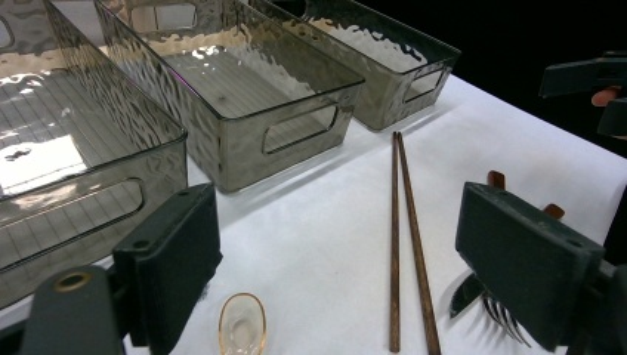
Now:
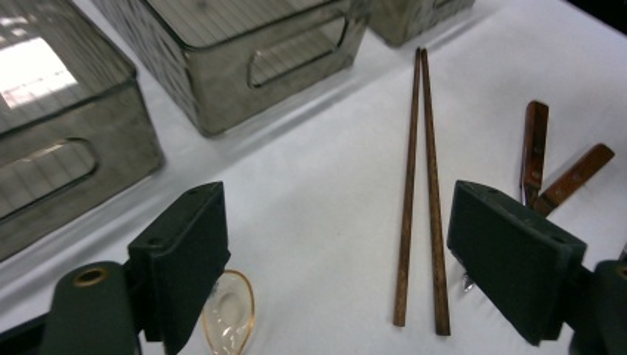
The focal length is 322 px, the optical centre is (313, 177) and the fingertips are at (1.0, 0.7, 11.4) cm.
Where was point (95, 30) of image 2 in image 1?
[157, 105]
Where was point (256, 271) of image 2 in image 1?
[267, 301]
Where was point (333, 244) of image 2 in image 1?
[332, 281]
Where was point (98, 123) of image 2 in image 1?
[152, 169]
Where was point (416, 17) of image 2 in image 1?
[389, 109]
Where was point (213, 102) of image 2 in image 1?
[235, 163]
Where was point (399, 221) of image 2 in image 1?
[388, 263]
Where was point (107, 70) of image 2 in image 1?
[163, 132]
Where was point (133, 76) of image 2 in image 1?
[183, 135]
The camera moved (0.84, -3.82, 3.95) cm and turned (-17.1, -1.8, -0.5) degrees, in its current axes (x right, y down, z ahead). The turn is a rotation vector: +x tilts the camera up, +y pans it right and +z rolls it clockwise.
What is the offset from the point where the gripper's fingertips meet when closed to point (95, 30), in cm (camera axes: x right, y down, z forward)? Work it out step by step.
Match in image 1: (157, 105)
Lens distortion: small
Corrected for the turn = (157, 105) rotated by (17.1, 1.8, 0.5) degrees = (152, -6)
Shift in x = 152 - 95 = 57 px
Pixels from centre = 152 - 313 = -161 px
Depth = (focal length * move right - pixels from centre * move ahead) / shift = (322 * 0.84 - (-161) * 3.95) / 57 = (270.48 - (-635.95)) / 57 = 906.43 / 57 = 15.9 cm
Right of the camera: about -10.9 cm
Down from the camera: about -7.4 cm
From the fingertips = (right, down, depth) - fingertips = (-10.9, -7.4, 15.9) - (1.0, 0.7, 11.4) = (-11.9, -8.1, 4.5) cm
Is that point where the fingertips would close? no
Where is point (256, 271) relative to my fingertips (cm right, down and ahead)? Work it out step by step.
Match in image 1: (267, 301)
Lens distortion: small
Corrected for the turn = (267, 301) rotated by (17.1, 1.8, 0.5) degrees = (279, 199)
Shift in y = 199 - 271 = -72 px
Pixels from centre = 199 - 177 = 22 px
Depth = (focal length * move down - pixels from centre * move ahead) / shift = (322 * (-3.82) - 22 * 3.95) / (-72) = (-1230.04 - 86.9) / (-72) = -1316.94 / (-72) = 18.3 cm
Right of the camera = (x - centre x) * depth / focal length = (256 - 313) * 18.3 / 322 = -3.2 cm
Down from the camera = (y - centre y) * depth / focal length = (271 - 177) * 18.3 / 322 = 5.3 cm
From the fingertips = (right, down, depth) - fingertips = (-3.2, 5.3, 18.3) - (1.0, 0.7, 11.4) = (-4.2, 4.6, 6.9) cm
Is that point where the fingertips would close? no
